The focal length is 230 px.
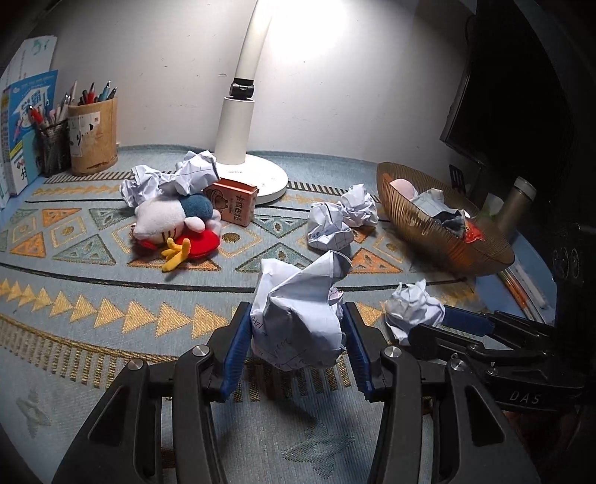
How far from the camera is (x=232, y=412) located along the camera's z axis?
0.342ft

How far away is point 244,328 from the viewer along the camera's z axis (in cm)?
9.6

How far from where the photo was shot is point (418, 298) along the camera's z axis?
0.155m

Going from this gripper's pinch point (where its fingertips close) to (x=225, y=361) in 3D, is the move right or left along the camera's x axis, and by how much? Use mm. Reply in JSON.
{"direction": "left", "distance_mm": 25}

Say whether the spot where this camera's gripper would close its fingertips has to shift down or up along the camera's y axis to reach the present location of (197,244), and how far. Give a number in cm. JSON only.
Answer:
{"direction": "up", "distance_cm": 3.9}

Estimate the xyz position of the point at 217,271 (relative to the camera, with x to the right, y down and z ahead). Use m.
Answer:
(-0.065, 0.019, 0.184)

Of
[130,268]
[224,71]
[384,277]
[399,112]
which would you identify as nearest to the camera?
[130,268]

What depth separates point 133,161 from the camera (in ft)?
0.987

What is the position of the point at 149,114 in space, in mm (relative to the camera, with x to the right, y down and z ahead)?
(-256, -235, 290)

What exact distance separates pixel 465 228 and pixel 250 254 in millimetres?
269

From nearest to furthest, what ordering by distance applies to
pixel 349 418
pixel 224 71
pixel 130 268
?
pixel 349 418 < pixel 130 268 < pixel 224 71

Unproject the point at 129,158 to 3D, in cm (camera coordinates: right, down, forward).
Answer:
(-29.3, -15.9, 30.3)

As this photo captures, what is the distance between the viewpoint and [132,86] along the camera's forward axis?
24.2cm

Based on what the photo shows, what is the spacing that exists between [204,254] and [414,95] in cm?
48.9

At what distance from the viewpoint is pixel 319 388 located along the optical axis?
0.128 meters

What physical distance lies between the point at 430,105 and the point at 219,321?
0.553 meters

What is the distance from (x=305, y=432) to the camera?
104 millimetres

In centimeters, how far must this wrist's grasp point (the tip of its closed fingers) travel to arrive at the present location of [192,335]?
7.3

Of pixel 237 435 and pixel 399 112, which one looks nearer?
pixel 237 435

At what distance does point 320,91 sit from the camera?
33.3 centimetres

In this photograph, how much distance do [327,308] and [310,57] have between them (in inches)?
15.68

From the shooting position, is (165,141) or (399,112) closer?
(165,141)

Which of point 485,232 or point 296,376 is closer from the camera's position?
point 296,376

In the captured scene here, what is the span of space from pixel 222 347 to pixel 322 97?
410 mm

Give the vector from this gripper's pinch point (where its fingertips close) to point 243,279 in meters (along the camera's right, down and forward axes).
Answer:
(-0.042, -0.010, 0.055)

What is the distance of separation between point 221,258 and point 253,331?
106 millimetres

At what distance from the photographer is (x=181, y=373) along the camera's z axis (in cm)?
6.1
